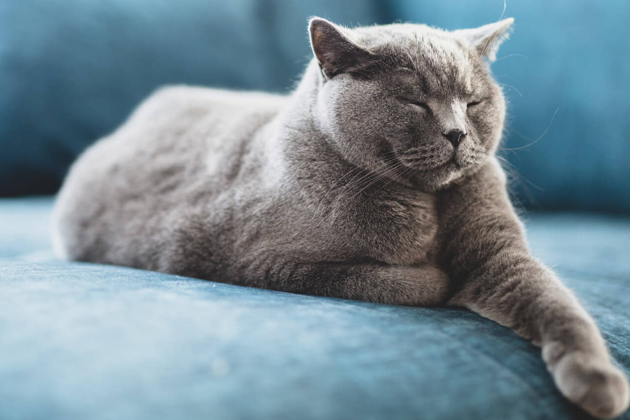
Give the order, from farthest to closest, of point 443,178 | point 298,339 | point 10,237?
point 10,237, point 443,178, point 298,339

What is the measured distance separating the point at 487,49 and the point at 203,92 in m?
0.65

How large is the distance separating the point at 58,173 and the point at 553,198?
123 centimetres

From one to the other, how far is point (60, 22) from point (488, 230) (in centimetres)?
118

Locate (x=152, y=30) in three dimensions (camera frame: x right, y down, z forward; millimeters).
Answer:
(-399, -441, 1720)

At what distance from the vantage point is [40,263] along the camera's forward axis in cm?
102

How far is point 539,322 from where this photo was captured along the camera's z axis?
0.80 m

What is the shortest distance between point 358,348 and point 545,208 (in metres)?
1.29

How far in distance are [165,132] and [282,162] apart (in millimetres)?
346

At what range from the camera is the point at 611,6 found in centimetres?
169

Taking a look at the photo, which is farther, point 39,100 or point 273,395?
point 39,100

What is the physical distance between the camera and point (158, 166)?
1.19 meters

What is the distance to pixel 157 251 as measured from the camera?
108 cm

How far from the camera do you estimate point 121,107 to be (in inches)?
67.2

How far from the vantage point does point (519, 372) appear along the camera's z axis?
0.71 metres

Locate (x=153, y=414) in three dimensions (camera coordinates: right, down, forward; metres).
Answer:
(-0.12, 0.15, 0.52)

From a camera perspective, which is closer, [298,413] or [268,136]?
[298,413]

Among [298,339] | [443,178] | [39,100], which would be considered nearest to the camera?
[298,339]

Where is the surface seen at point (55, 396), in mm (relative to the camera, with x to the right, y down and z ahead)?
(-196, 141, 543)

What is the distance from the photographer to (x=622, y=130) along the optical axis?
1661 mm

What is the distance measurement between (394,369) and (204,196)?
0.52 m

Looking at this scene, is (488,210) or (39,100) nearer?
(488,210)

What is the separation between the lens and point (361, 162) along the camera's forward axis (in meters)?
0.97
